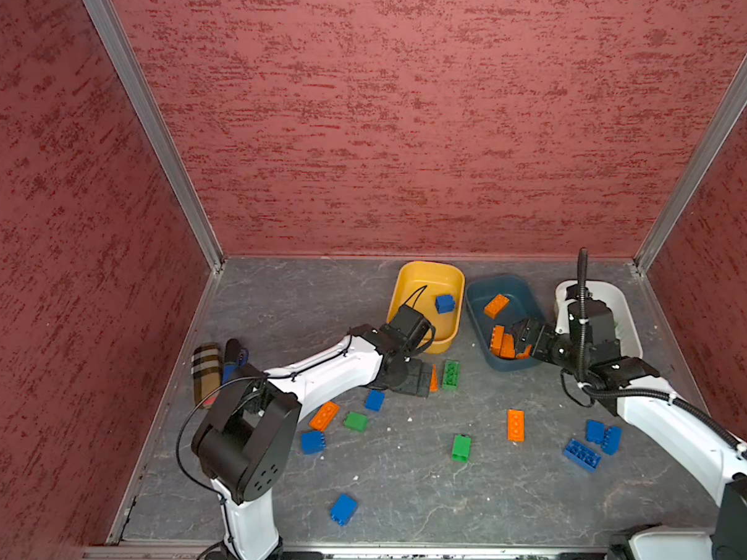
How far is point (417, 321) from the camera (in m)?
0.75
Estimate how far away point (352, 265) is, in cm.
123.1
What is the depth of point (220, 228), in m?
1.19
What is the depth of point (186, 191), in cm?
107.6
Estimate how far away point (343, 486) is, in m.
0.85
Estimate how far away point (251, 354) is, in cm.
104.4
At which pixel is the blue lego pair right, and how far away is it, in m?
(609, 438), 0.897 m
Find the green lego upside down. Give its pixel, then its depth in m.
(452, 368), 1.003 m
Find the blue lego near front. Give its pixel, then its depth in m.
(343, 507), 0.833 m
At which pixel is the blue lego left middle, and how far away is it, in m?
(312, 442), 0.889 m
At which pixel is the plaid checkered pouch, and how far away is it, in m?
(206, 361), 0.991 m
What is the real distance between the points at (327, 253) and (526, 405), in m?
0.68
